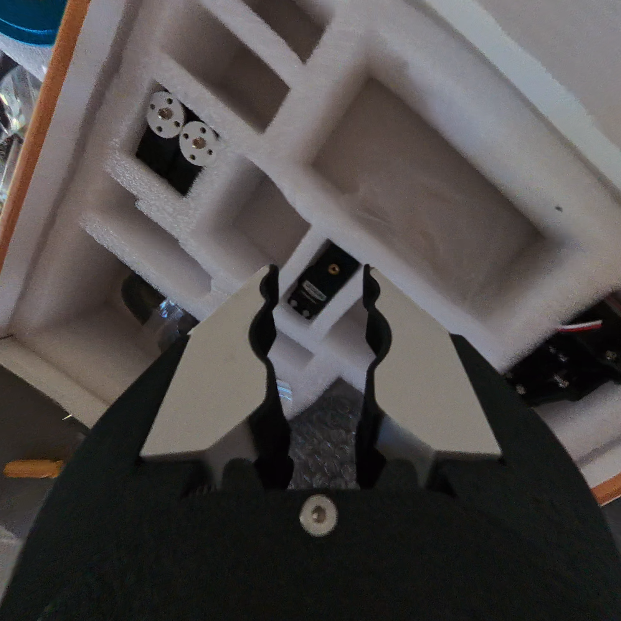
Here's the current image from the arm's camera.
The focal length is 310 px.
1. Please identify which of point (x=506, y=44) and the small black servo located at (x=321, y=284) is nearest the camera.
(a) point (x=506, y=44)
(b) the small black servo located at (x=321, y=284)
(a)
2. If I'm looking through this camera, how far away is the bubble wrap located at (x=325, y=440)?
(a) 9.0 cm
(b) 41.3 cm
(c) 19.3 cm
(c)
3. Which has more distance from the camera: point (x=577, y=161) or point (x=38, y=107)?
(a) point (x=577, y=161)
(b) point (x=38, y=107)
(b)
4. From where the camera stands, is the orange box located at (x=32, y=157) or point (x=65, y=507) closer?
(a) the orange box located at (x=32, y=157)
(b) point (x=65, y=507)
(b)
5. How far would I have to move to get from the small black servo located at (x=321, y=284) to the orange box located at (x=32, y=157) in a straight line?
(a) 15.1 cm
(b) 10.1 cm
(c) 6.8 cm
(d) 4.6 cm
(a)
